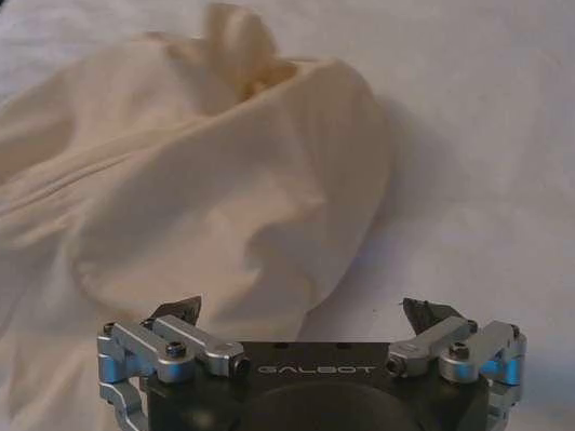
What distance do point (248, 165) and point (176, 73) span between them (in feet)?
0.271

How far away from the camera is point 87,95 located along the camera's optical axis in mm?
313

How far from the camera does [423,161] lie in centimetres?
30.0

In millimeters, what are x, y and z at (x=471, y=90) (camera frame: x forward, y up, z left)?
(320, 95, -139)

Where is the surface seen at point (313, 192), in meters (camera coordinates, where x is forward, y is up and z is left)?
(0.246, 0.013, -0.015)

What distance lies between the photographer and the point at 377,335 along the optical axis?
24.4 cm

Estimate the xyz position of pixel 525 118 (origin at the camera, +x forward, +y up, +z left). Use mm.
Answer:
(290, 67, -164)

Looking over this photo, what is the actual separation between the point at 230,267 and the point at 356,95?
14.8cm

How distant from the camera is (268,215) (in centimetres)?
23.6

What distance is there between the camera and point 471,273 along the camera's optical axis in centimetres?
24.7

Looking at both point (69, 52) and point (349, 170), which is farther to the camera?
point (69, 52)

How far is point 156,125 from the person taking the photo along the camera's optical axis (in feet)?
0.915

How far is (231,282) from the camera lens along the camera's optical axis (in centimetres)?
22.9

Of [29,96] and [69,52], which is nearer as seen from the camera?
[29,96]

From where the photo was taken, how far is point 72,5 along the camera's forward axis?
65.8 centimetres

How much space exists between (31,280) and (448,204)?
284 millimetres

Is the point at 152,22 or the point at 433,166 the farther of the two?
the point at 152,22

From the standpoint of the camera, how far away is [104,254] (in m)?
0.268

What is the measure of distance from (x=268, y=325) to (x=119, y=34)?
49.2 cm

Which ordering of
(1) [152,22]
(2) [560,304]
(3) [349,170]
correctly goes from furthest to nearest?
(1) [152,22]
(3) [349,170]
(2) [560,304]

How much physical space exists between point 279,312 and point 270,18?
1.195 feet

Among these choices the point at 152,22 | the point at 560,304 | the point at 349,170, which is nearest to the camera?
the point at 560,304

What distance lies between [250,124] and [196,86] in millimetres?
56
